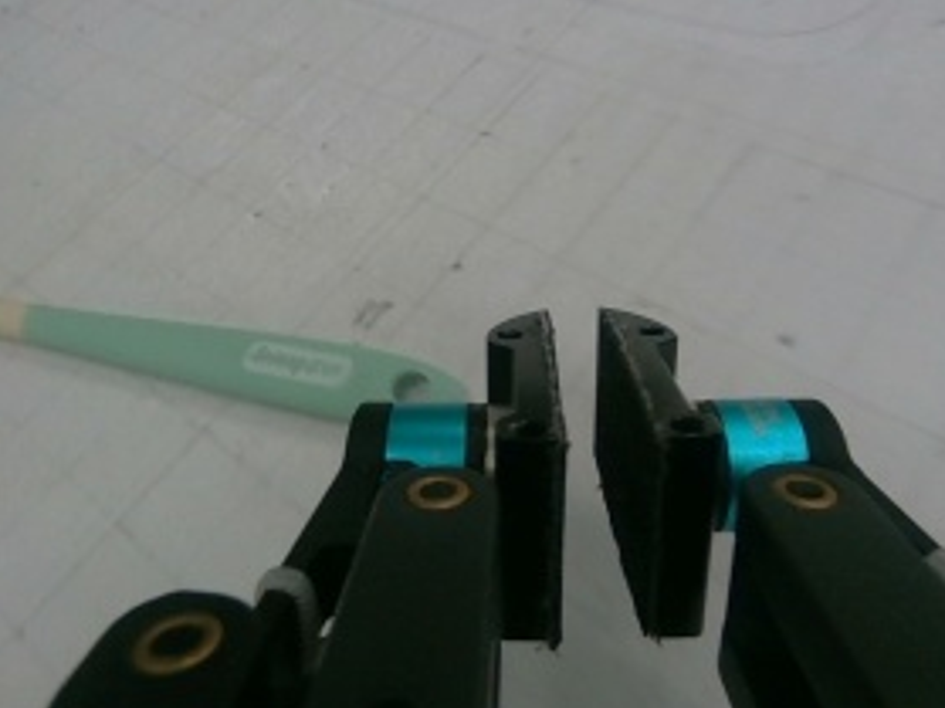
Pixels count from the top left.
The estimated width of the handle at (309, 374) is 14 millimetres.
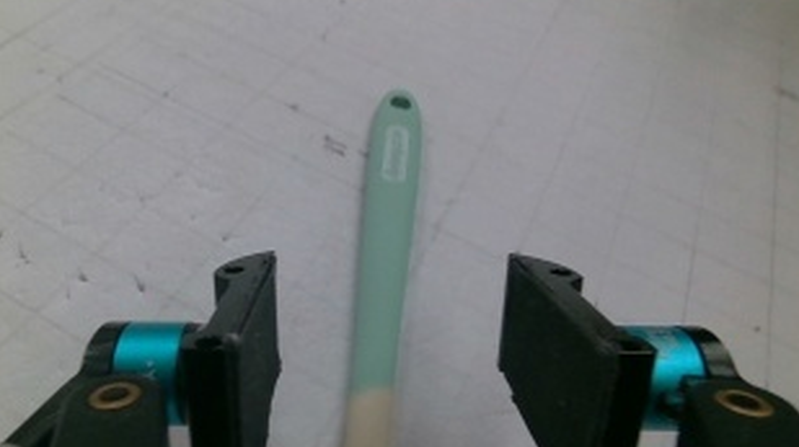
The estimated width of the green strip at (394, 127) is 13 millimetres.
